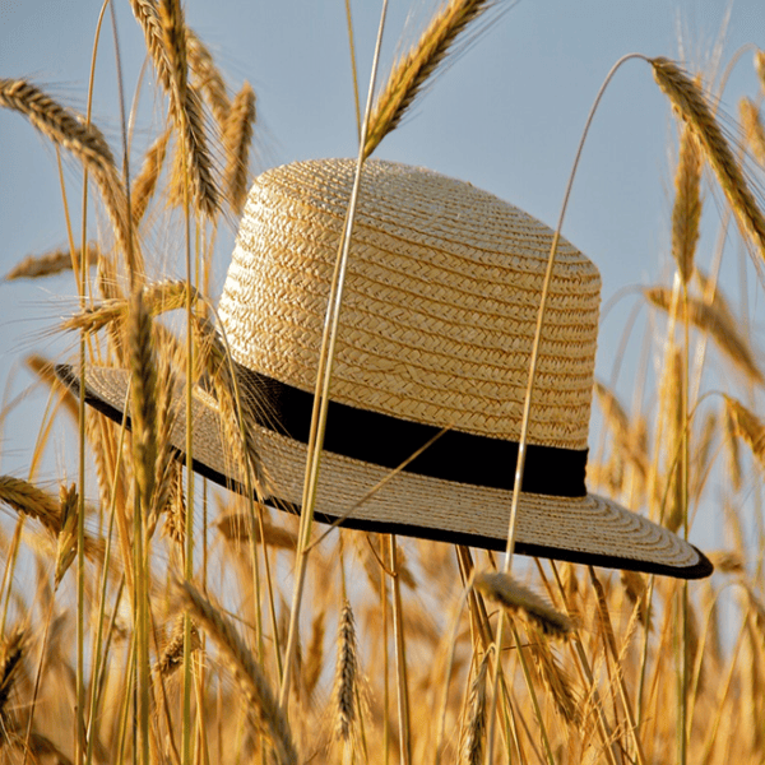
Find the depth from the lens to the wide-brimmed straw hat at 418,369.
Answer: approx. 73.3 cm
